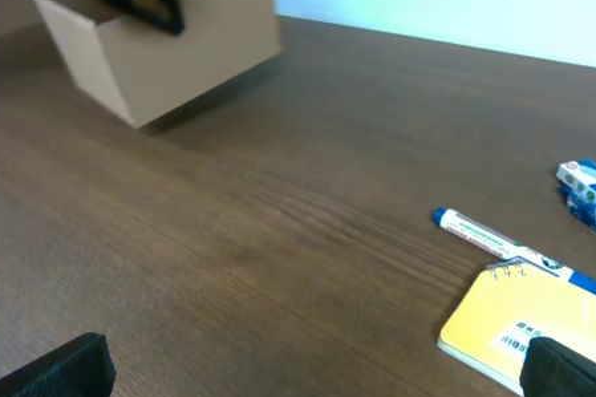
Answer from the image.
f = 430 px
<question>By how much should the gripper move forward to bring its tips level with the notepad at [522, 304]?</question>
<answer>Close to 13.7cm.</answer>
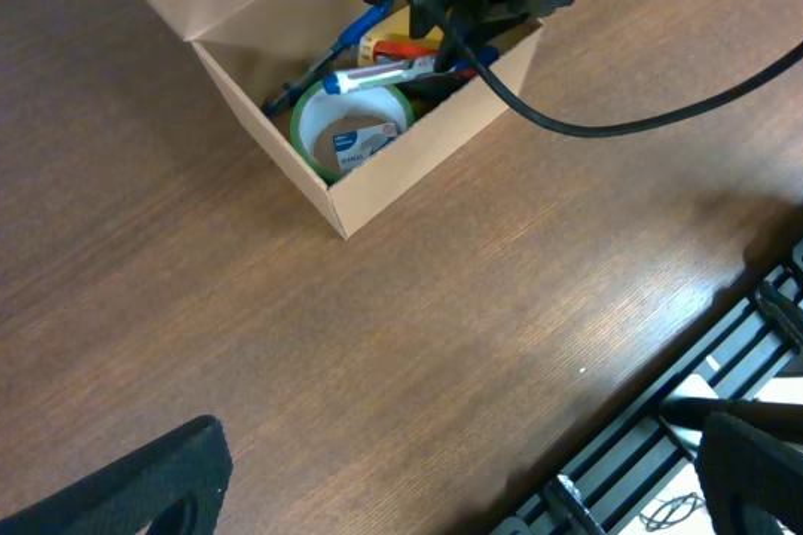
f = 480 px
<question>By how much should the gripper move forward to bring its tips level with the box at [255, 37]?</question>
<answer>Close to 29.7cm.</answer>
